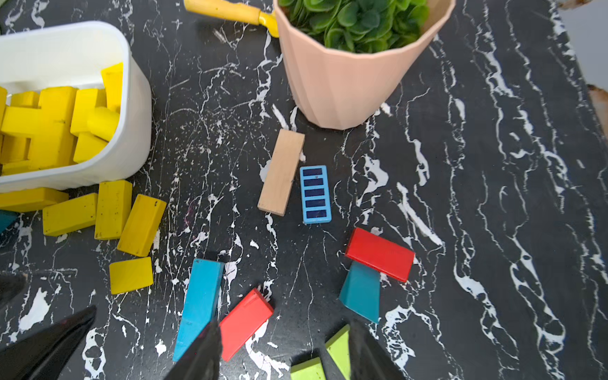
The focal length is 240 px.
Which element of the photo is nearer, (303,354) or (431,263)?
(303,354)

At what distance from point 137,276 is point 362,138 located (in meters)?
0.286

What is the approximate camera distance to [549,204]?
27.1cm

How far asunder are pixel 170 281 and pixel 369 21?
0.292 m

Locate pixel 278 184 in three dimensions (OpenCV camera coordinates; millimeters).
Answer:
(-29, -5, 255)

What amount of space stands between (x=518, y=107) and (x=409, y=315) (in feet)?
0.847

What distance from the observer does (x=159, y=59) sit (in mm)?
313

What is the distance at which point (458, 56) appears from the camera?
1.041 ft

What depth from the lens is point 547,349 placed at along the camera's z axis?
0.772ft

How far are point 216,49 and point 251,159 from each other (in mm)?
160

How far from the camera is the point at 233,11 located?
12.21 inches

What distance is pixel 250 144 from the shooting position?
283 millimetres

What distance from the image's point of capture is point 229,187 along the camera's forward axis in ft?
0.881

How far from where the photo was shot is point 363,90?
8.03 inches

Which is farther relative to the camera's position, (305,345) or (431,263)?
(431,263)

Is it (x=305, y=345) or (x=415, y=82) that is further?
(x=415, y=82)

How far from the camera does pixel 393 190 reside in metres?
0.271

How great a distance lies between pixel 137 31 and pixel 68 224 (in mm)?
262

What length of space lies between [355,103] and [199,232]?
205 millimetres

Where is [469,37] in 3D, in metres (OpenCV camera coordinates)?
(0.209, -0.180, 0.325)

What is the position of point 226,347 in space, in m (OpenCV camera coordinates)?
(-0.027, 0.050, 0.077)
